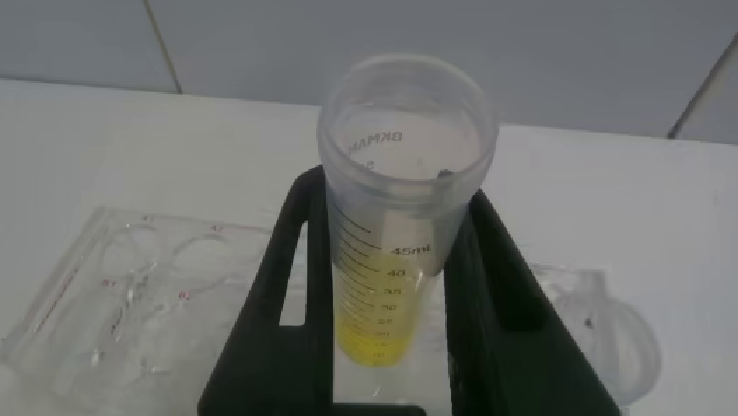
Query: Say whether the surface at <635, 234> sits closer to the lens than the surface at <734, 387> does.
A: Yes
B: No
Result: B
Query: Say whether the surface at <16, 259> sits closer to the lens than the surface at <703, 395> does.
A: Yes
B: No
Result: B
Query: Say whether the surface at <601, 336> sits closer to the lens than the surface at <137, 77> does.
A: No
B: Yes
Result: B
